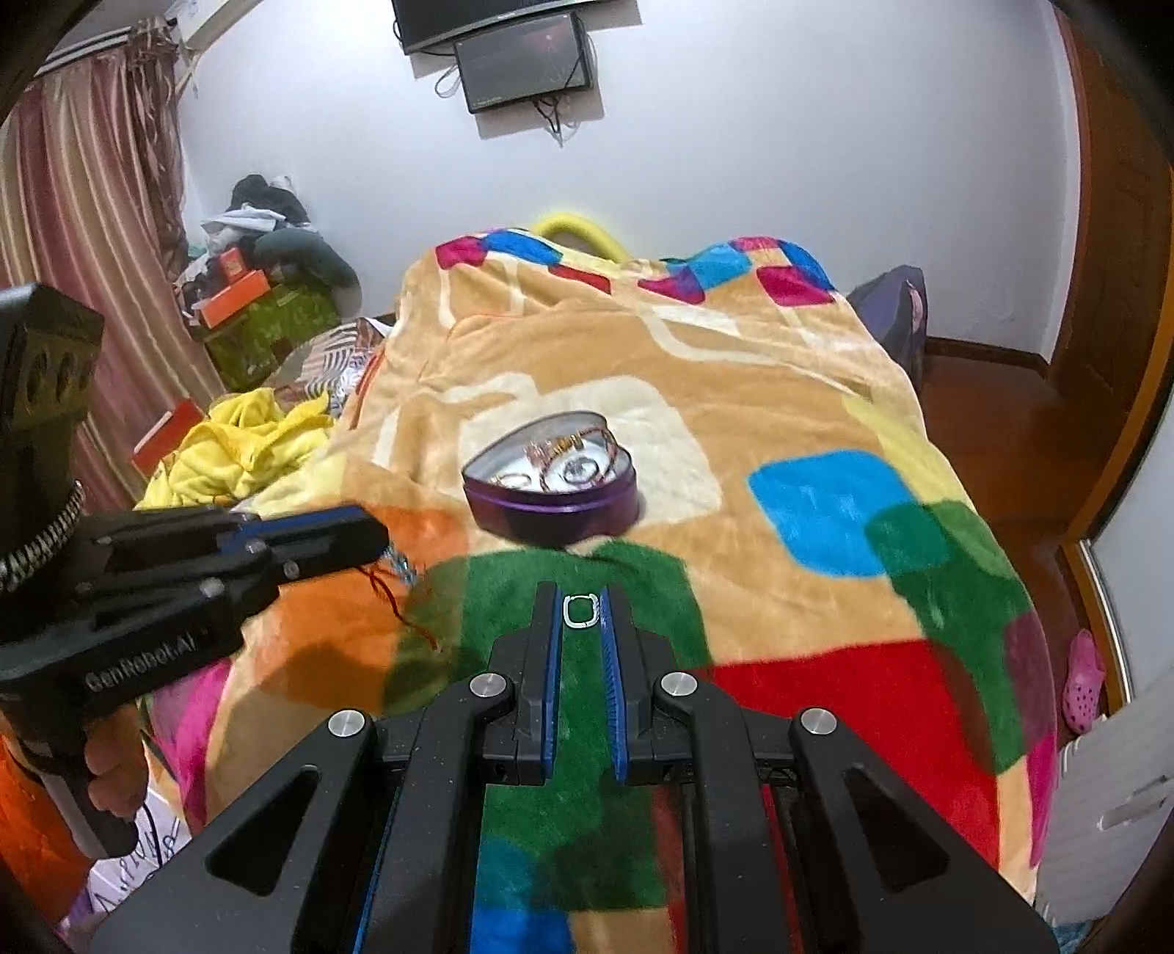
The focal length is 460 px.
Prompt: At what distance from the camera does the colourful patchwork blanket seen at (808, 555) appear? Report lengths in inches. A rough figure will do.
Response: 8 in.

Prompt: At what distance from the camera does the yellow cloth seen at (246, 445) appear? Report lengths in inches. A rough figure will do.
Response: 23 in.

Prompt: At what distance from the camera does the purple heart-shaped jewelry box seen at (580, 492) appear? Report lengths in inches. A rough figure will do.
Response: 9 in.

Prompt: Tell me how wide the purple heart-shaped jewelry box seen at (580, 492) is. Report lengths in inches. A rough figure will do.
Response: 4 in.

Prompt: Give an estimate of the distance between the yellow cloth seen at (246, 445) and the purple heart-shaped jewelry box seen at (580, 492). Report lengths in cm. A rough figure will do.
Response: 62 cm.

